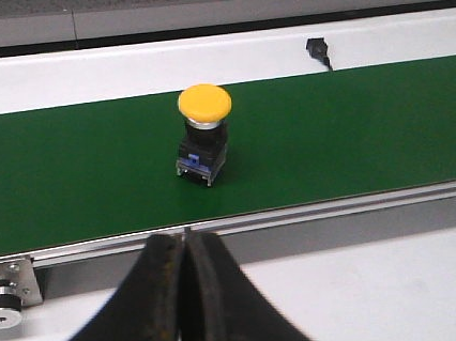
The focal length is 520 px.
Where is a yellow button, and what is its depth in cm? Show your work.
Position in the image: (201, 102)
Endpoints: (178, 103), (230, 103)
Span in pixels = 230 - 178 = 52 px
Physical span ≈ 3.6 cm
Distance = focal length · physical span / span in pixels = 520 · 3.6 / 52 = 36.0 cm
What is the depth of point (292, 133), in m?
0.45
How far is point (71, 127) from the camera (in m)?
0.46
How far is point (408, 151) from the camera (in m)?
0.44
